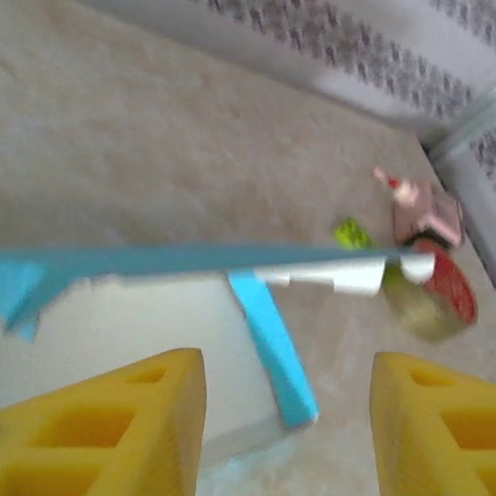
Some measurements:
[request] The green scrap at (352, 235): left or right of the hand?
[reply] Easy: right.
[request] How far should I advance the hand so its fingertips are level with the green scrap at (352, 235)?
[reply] About 38.4 cm, forward only.
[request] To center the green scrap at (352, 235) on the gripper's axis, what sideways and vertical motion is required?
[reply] It's 6.5 cm to the right and 20.6 cm down in the gripper's frame.
